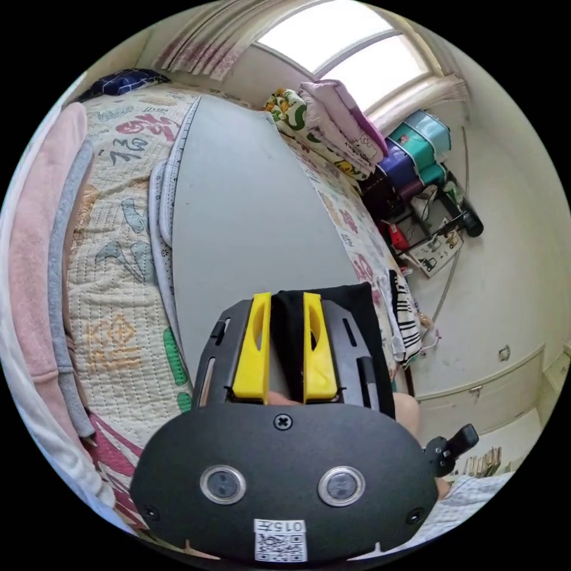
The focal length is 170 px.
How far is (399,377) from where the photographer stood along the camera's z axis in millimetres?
1711

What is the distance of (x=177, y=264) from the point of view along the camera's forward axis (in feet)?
0.558

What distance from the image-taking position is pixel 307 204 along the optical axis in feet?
1.474

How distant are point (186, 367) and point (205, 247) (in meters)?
0.149

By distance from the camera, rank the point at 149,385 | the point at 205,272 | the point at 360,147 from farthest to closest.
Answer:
the point at 360,147 → the point at 205,272 → the point at 149,385

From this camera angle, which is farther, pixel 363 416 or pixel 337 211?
pixel 337 211

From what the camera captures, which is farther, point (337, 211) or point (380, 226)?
point (380, 226)

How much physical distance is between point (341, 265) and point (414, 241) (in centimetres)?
212.0

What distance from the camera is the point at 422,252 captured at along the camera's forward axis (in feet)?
5.233

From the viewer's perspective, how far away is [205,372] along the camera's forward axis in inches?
2.61

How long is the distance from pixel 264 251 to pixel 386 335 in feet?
1.684

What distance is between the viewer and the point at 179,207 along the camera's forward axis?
19.4 cm

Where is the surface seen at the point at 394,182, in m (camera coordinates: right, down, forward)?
(1.173, -1.177, 1.359)

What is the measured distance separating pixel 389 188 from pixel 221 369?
2.081 metres

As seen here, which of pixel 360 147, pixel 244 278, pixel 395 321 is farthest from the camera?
pixel 360 147

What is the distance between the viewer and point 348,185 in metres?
1.132

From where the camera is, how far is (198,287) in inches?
7.02

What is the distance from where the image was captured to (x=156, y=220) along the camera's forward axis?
7.12 inches

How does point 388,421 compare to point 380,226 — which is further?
point 380,226

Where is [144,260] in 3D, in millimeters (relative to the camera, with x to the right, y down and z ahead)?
(-179, -38, 163)

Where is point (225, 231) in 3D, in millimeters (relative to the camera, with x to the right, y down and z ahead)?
(-92, -89, 231)

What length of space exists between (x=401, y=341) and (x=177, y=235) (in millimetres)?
719

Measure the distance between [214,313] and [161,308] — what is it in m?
0.064
